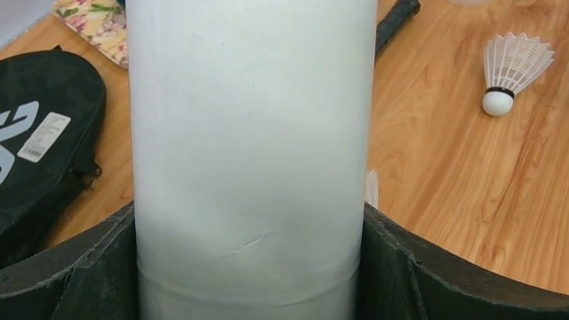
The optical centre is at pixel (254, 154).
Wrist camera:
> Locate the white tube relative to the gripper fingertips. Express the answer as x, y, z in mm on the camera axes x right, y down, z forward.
(1, -43, -70)
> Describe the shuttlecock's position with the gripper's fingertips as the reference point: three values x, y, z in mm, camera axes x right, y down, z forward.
(264, -113, 252)
